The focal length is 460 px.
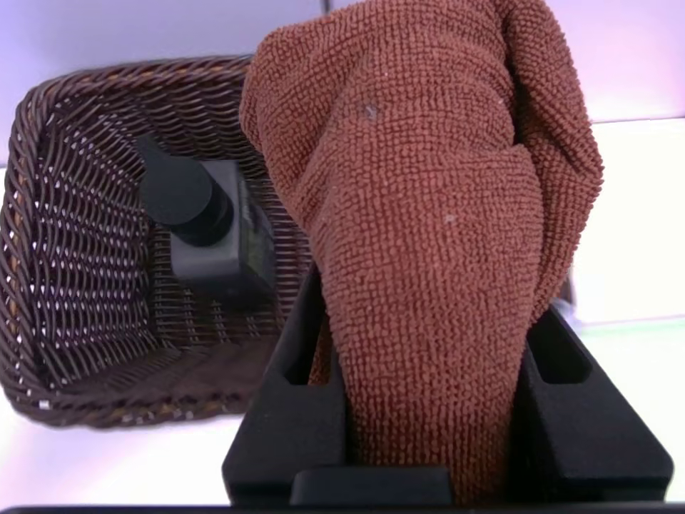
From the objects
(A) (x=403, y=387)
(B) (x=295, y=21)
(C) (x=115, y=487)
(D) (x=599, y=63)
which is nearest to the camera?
(A) (x=403, y=387)

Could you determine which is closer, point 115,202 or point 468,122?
point 468,122

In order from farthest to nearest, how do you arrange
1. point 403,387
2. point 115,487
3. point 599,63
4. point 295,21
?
point 115,487
point 599,63
point 295,21
point 403,387

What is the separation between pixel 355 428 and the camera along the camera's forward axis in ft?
0.243

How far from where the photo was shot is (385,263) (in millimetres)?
69

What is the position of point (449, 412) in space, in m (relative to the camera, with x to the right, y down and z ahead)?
(0.017, 0.024, 0.069)

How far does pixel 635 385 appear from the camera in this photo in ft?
1.013

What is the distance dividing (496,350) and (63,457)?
35.7cm

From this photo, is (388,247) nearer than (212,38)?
Yes

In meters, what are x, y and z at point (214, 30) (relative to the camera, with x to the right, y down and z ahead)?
(-0.071, -0.127, 0.263)

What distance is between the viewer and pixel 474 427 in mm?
71

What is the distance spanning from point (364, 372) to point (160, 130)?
29.5cm

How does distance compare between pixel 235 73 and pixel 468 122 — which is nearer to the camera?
pixel 468 122

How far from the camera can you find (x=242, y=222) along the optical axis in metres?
0.244

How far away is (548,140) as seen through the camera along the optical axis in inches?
3.20

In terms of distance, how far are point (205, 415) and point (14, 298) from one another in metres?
0.122

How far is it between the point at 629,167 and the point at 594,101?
0.065 meters

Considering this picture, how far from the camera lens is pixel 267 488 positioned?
2.55 inches

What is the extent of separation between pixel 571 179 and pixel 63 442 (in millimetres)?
371

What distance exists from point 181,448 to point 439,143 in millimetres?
318

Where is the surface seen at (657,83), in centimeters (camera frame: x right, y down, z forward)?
(23.3, -12.8, 32.2)

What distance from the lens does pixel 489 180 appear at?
72 millimetres

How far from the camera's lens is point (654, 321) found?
320mm
